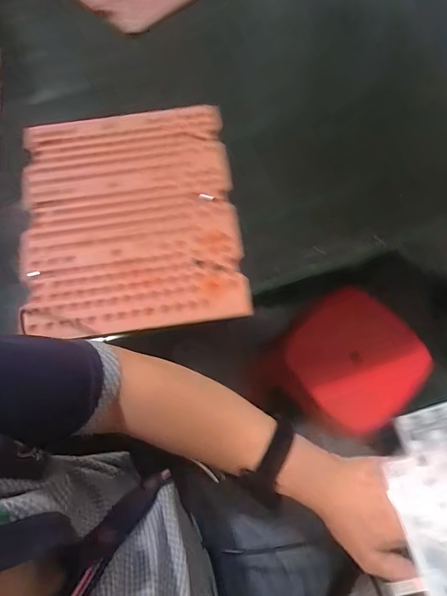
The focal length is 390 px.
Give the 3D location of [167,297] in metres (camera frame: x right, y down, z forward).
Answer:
(-0.078, 0.000, 0.544)

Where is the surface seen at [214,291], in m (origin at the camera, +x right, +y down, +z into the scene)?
(-0.013, -0.010, 0.548)

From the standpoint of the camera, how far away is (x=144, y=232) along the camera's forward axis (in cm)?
58.4

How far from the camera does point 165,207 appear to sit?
0.605 metres

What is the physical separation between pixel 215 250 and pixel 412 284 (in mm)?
722

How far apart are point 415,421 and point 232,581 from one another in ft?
1.011

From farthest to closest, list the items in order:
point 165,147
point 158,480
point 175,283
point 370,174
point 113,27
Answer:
point 370,174 → point 113,27 → point 165,147 → point 175,283 → point 158,480

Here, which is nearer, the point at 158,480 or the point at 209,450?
the point at 209,450

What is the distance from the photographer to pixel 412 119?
78.2 centimetres

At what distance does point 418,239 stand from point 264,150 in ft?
1.653

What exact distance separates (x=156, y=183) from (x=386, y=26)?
106.4 centimetres

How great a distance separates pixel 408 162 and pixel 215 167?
47.3 centimetres

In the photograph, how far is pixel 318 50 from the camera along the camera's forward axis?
3.971ft

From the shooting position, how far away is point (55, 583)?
0.266 metres

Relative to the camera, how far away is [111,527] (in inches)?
12.81

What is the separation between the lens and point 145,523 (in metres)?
0.345

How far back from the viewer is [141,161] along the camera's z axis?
0.636 m

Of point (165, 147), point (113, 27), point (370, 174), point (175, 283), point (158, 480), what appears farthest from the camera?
point (370, 174)

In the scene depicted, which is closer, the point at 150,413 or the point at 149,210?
the point at 150,413

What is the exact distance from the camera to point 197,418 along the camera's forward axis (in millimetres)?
346

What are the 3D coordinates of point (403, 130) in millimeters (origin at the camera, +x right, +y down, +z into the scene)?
(371, -345, 796)

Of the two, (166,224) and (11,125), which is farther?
(11,125)

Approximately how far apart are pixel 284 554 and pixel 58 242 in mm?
524
